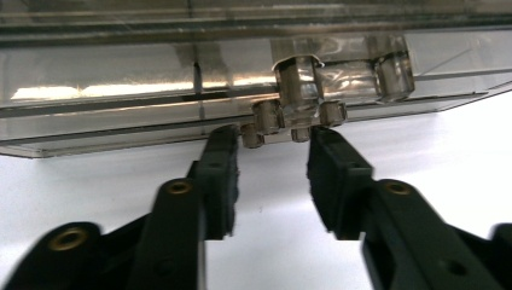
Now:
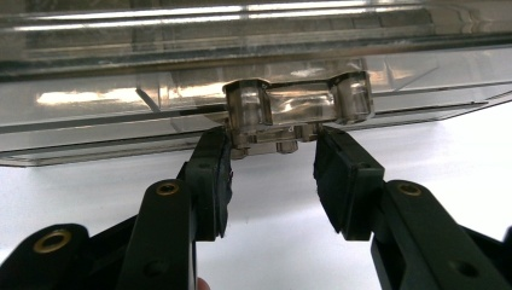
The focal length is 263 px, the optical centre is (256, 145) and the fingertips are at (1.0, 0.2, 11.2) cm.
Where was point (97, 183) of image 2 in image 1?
[107, 174]
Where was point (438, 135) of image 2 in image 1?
[438, 126]
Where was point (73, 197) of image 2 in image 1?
[82, 189]
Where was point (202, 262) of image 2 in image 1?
[210, 261]
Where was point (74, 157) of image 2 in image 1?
[83, 148]
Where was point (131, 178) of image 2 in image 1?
[142, 169]
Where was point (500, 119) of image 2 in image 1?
[498, 110]
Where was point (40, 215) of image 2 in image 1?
[48, 208]
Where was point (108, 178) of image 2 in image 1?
[119, 169]
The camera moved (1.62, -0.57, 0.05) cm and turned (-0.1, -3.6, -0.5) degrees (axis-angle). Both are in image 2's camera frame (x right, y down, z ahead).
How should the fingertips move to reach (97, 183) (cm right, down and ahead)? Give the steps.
Match in image 1: (107, 174)
Lens distortion: small
Corrected for the turn = (107, 174) rotated by (0.1, 3.6, 0.5) degrees = (128, 171)
Parallax in x = 128 − 97 = 31 px
Pixels from centre = 128 − 256 = -128 px
Depth = (focal length × move right − pixels from centre × move ahead) / parallax = (263 × 1.62 − (-128) × 0.05) / 31 = (426.06 − (-6.4)) / 31 = 432.46 / 31 = 14.0 cm
Right of the camera = (x − centre x) × depth / focal length = (97 − 256) × 14.0 / 263 = -8.5 cm
Down from the camera = (y − centre y) × depth / focal length = (183 − 145) × 14.0 / 263 = 2.0 cm
From the fingertips = (right, down, depth) − fingertips = (-8.5, 2.0, 14.0) − (1.0, 0.2, 11.2) = (-9.5, 1.8, 2.8) cm
If I closed now, would that point be between the fingertips? no
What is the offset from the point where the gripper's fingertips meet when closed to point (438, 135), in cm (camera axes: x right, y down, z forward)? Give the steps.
Match in image 1: (438, 126)
Lens distortion: small
Corrected for the turn = (438, 126) rotated by (0.1, 3.6, 0.5) degrees = (464, 126)
Parallax in x = 464 − 438 = 26 px
Pixels from centre = 464 − 256 = 208 px
Depth = (focal length × move right − pixels from centre × move ahead) / parallax = (263 × 1.62 − 208 × 0.05) / 26 = (426.06 − 10.4) / 26 = 415.66 / 26 = 16.0 cm
Right of the camera = (x − centre x) × depth / focal length = (438 − 256) × 16.0 / 263 = 11.1 cm
Down from the camera = (y − centre y) × depth / focal length = (135 − 145) × 16.0 / 263 = -0.6 cm
From the fingertips = (right, down, depth) − fingertips = (11.1, -0.6, 16.0) − (1.0, 0.2, 11.2) = (10.1, -0.8, 4.8) cm
If I closed now, would that point be between the fingertips? no
